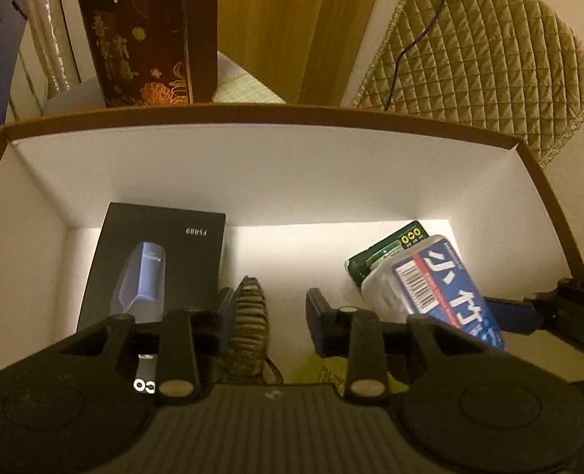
Input: Depth of the point at (3, 321) from the viewer? In m, please. Leave out the unit.
Output: 0.118
Input: Tell me how far into the scene the point at (212, 95) sits, measured from the camera. In m, please. Leave out the unit.
Output: 0.303
Input: Please estimate how far the point at (514, 191) lies from the point at (3, 321). In m, please. Leave out the unit.
Output: 0.336
Input: In this photo, does the point at (369, 194) lie less than 0.3 m from the point the shot was taken from?
Output: yes
Input: How far does the point at (349, 247) lie from the point of view of this shot? In m, please. Leave out the unit.
Output: 0.254
Input: Find the depth of the point at (108, 126). In m, please. Leave out the unit.
Output: 0.138
Input: How far off is the point at (108, 126) from the point at (212, 95)? In m, please. Leave out the unit.
Output: 0.188
